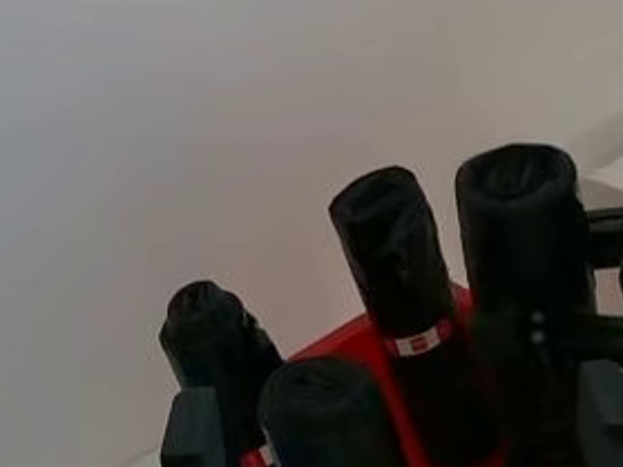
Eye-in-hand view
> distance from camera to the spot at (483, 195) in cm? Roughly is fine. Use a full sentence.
The distance between the lens and the spot at (483, 195) is 29 centimeters.
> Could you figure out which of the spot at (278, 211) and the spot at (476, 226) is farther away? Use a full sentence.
For the spot at (278, 211) versus the spot at (476, 226), the deeper object is the spot at (278, 211).
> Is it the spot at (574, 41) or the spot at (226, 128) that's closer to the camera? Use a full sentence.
Between the spot at (574, 41) and the spot at (226, 128), the one closer to the camera is the spot at (226, 128).
